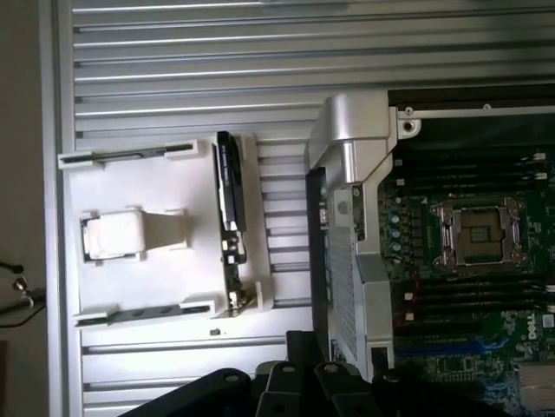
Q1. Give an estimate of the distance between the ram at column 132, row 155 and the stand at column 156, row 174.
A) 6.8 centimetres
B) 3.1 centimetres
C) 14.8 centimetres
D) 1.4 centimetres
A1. B

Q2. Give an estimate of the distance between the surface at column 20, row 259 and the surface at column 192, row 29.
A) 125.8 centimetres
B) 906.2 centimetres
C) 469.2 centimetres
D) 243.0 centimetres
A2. A

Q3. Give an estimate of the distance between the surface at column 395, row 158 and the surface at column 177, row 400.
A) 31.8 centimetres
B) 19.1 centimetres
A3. A

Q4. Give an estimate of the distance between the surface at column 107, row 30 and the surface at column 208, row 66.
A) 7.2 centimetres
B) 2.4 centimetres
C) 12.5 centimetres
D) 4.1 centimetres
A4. C

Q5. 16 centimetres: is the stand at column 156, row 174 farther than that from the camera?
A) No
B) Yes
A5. B

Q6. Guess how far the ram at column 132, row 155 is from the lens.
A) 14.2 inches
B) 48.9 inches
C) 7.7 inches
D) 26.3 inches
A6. A

